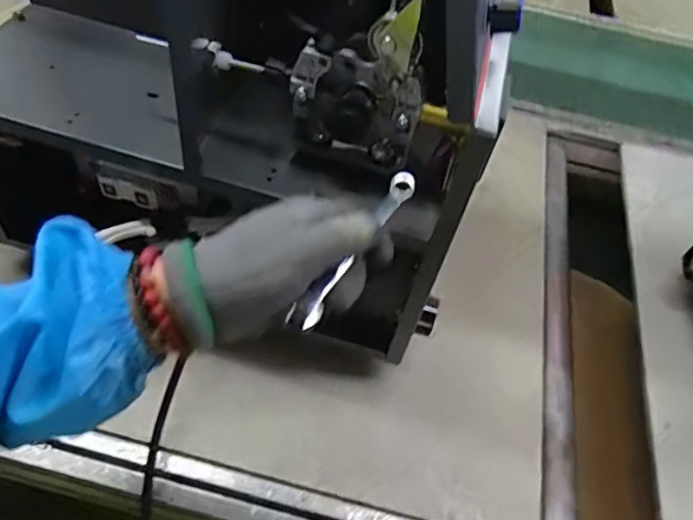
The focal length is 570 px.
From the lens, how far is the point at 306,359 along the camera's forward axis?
0.561m

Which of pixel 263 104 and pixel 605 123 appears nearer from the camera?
pixel 263 104

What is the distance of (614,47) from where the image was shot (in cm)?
100.8

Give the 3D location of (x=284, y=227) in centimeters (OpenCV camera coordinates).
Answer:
(-3.5, -1.8, 32.3)

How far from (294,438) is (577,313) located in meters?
0.479

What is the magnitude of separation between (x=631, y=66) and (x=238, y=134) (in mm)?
822

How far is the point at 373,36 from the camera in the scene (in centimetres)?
35.2

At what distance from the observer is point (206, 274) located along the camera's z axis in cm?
30.9

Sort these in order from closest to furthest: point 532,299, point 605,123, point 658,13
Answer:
point 532,299 → point 605,123 → point 658,13

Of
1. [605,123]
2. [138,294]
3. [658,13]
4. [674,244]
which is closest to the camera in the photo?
[138,294]

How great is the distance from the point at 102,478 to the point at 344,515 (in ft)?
0.681

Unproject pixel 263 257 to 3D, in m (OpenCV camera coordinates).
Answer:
(-0.045, -0.001, 0.312)

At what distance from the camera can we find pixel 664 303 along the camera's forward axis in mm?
684

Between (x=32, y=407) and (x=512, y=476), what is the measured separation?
41.7 cm

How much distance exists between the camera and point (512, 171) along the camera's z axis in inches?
31.59

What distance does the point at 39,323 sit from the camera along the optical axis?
27.9 centimetres

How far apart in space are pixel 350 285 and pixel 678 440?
0.433m

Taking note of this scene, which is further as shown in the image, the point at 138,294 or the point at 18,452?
the point at 18,452

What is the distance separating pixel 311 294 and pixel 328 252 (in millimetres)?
26

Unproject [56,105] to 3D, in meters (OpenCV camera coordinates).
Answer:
(-0.253, -0.135, 0.500)

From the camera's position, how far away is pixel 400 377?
56.9cm

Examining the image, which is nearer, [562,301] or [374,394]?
[374,394]

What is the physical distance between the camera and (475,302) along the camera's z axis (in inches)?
24.50
